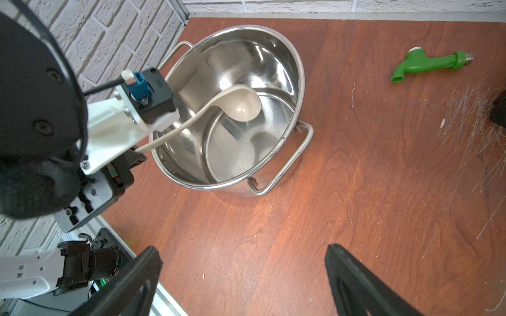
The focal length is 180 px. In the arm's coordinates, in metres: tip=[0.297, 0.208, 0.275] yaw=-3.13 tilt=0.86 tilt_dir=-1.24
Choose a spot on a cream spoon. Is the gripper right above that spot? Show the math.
Cream spoon: at (244, 107)
Spot straight below the gripper: (295, 233)
Error right in the picture ≈ -0.072 m
Error up in the picture ≈ 0.222 m
Picture right, in the arm's axes = (cos(yaw), sin(yaw)) = (cos(-3.13), sin(-3.13)) = (-1.000, -0.012)
Picture up, in the arm's axes = (-sin(yaw), cos(yaw)) = (0.012, -1.000)
Move = error right * picture right + error up * picture up = -0.072 * (-1.000, -0.012) + 0.222 * (0.012, -1.000) = (0.075, -0.221) m
Goal = tip + move = (0.297, 0.208) + (0.075, -0.221) = (0.372, -0.013) m
Distance to move = sqrt(0.075^2 + (-0.221)^2) = 0.233 m
Lined up (within 0.02 m)? 0.233 >= 0.02, so no
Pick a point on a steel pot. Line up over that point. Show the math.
Steel pot: at (298, 82)
Spot straight below the gripper: (295, 233)
Error right in the picture ≈ 0.036 m
Error up in the picture ≈ 0.195 m
Picture right, in the arm's axes = (cos(yaw), sin(yaw)) = (cos(-3.13), sin(-3.13)) = (-1.000, -0.012)
Picture up, in the arm's axes = (-sin(yaw), cos(yaw)) = (0.012, -1.000)
Move = error right * picture right + error up * picture up = 0.036 * (-1.000, -0.012) + 0.195 * (0.012, -1.000) = (-0.034, -0.195) m
Goal = tip + move = (0.297, 0.208) + (-0.034, -0.195) = (0.263, 0.013) m
Distance to move = sqrt((-0.034)^2 + (-0.195)^2) = 0.198 m
Already lined up (within 0.02 m)? 0.198 >= 0.02, so no
